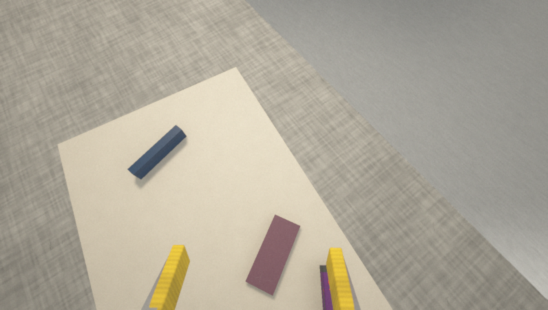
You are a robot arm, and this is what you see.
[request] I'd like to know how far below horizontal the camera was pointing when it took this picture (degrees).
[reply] 67 degrees
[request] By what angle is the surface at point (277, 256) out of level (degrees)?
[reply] 0 degrees
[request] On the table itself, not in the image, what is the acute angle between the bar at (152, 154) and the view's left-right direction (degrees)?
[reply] 51 degrees
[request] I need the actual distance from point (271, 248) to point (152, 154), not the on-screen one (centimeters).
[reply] 14.5 centimeters
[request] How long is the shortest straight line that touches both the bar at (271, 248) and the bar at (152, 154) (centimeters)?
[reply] 12.6 centimeters
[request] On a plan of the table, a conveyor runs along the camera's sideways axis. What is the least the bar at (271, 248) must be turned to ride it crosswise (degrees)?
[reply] 26 degrees
